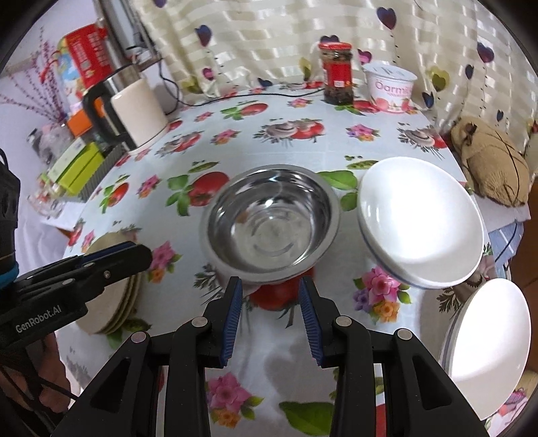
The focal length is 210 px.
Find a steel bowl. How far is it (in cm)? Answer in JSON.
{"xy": [273, 220], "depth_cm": 21.7}
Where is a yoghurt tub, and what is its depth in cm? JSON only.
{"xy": [389, 82], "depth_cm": 25.8}
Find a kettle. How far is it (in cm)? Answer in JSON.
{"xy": [133, 111], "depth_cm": 36.2}
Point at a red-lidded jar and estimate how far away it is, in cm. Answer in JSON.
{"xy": [339, 91], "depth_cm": 32.6}
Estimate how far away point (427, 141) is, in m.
0.25
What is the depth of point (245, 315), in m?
0.18
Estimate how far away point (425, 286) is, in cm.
9.3
